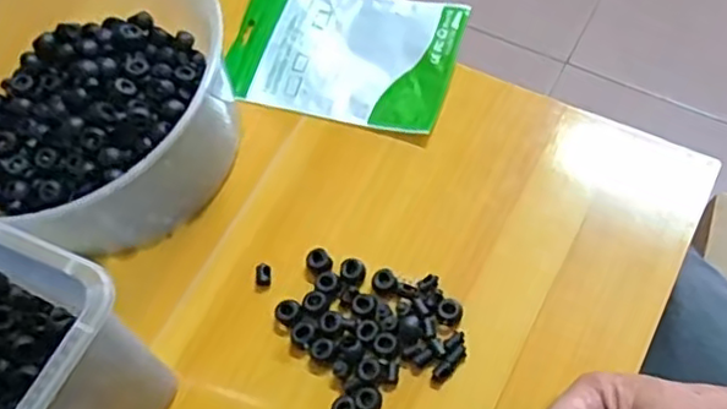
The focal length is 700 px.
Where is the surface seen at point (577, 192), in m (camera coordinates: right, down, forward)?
(0.150, -0.009, 0.476)

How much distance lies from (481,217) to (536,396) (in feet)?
0.429

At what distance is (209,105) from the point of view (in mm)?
552

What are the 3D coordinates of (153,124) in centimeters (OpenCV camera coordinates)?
(-14.0, -5.3, 53.6)

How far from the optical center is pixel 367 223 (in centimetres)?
50.3

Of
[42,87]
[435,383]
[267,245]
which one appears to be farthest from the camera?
[42,87]

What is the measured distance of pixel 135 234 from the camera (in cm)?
52.2

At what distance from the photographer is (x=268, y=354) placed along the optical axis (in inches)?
18.80

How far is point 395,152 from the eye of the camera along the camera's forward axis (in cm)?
52.8

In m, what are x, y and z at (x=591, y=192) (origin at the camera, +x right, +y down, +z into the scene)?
(0.160, -0.009, 0.473)

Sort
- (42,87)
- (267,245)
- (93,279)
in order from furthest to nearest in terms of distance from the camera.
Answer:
(42,87)
(267,245)
(93,279)

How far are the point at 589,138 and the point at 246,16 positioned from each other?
0.959 ft

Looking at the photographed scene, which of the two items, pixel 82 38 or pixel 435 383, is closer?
pixel 435 383

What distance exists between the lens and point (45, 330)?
1.511ft

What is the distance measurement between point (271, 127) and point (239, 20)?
107mm

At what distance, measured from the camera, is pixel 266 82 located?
57.3 cm

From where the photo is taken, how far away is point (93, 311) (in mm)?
352

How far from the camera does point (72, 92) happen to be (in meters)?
0.547

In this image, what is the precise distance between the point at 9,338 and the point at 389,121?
279 mm

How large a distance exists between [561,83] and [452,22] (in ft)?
1.874

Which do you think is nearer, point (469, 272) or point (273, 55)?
point (469, 272)

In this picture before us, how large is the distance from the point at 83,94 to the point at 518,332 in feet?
1.131

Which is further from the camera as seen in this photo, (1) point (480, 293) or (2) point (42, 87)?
(2) point (42, 87)
